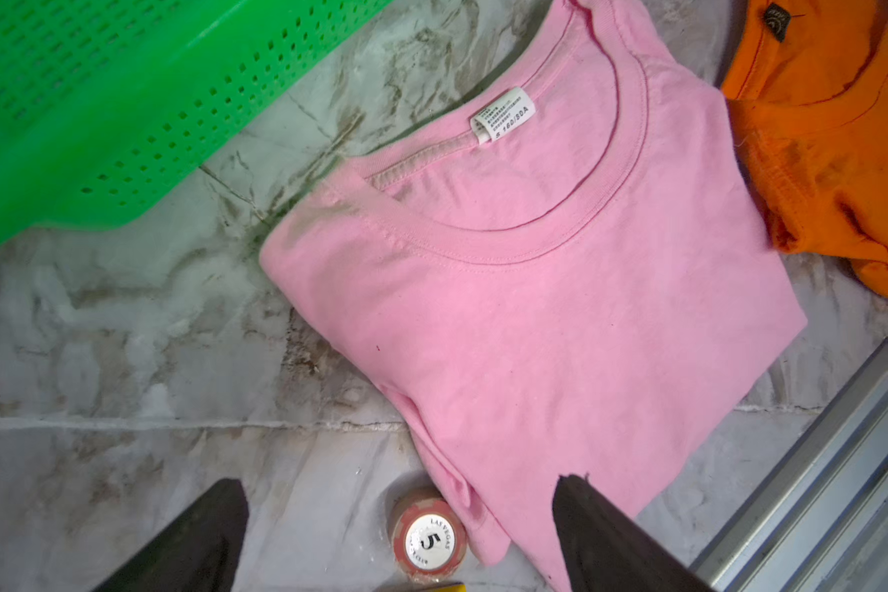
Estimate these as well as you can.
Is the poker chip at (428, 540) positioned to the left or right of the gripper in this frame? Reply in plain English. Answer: Looks like right.
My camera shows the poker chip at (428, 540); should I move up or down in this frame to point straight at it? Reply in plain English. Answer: The gripper should go down.
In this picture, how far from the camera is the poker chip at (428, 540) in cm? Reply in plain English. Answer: It's roughly 17.2 centimetres from the lens.
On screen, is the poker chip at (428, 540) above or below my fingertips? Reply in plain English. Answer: The poker chip at (428, 540) appears below the fingertips in the photo.
